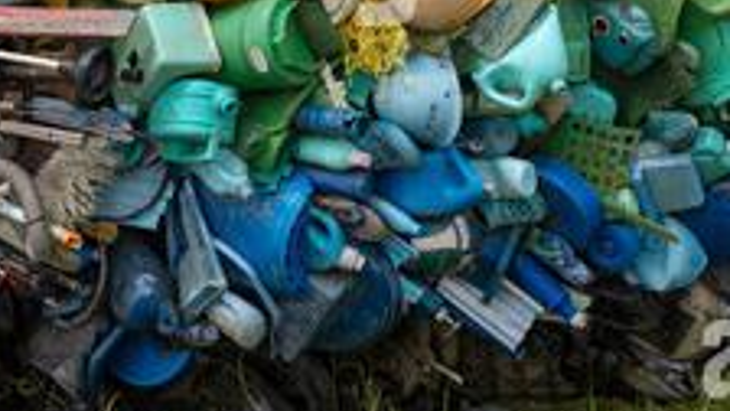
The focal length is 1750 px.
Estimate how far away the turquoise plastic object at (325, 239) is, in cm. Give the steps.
Opposite edges: (319, 208), (319, 273)
Physical size ≈ 15.5 cm
Size in the image = 273 - 208 = 65 px
Distance from the camera = focal length · physical size / size in the image = 1750 · 15.5 / 65 = 417.3 cm
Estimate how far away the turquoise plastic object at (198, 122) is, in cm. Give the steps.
Opposite edges: (145, 122), (237, 122)
Physical size ≈ 21.2 cm
Size in the image = 237 - 145 = 92 px
Distance from the camera = focal length · physical size / size in the image = 1750 · 21.2 / 92 = 403.3 cm
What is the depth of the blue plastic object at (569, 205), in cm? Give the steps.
Opposite edges: (536, 164), (599, 230)
Physical size ≈ 23.3 cm
Size in the image = √((599 - 536)² + (230 - 164)²) = 91 px
Distance from the camera = focal length · physical size / size in the image = 1750 · 23.3 / 91 = 448.1 cm
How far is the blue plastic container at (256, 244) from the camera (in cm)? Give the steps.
Opposite edges: (288, 176), (288, 299)
Physical size ≈ 28.9 cm
Size in the image = 299 - 176 = 123 px
Distance from the camera = focal length · physical size / size in the image = 1750 · 28.9 / 123 = 411.2 cm
